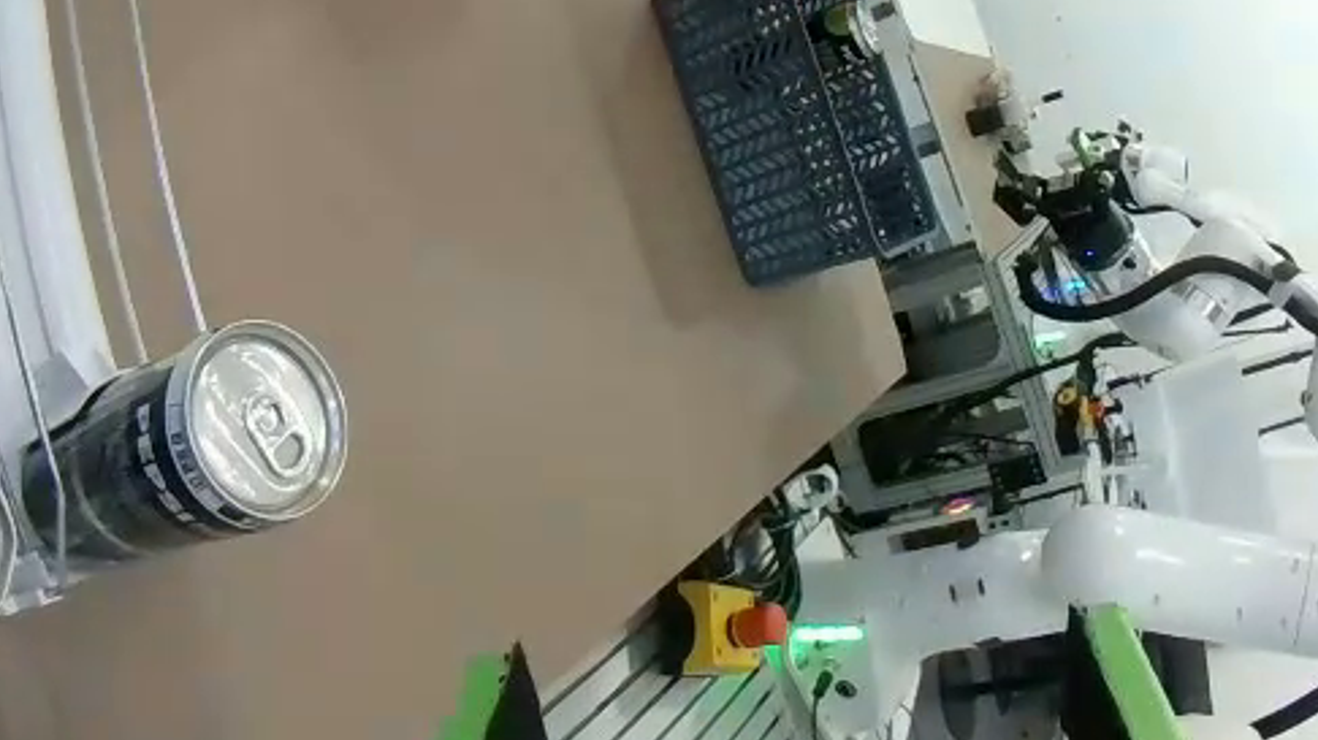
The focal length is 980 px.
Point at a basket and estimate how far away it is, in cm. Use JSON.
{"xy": [809, 155], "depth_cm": 79.2}
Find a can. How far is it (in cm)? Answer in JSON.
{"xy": [221, 440], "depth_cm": 22.3}
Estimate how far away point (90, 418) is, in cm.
24.8
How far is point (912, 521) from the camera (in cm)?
309.0
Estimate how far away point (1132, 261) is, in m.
1.032
